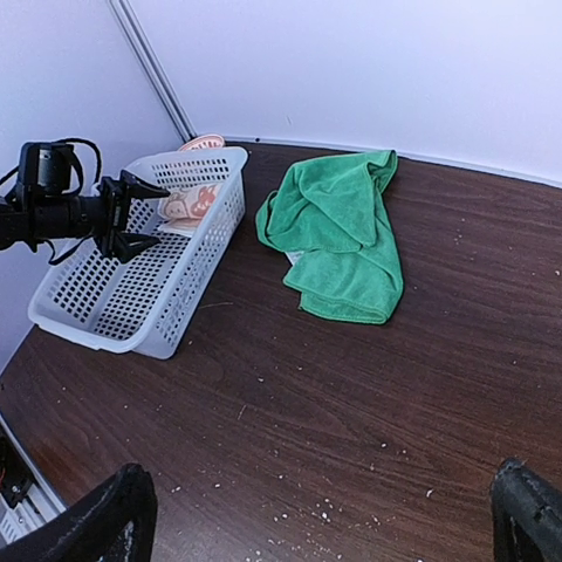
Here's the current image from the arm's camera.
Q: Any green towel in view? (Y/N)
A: Y
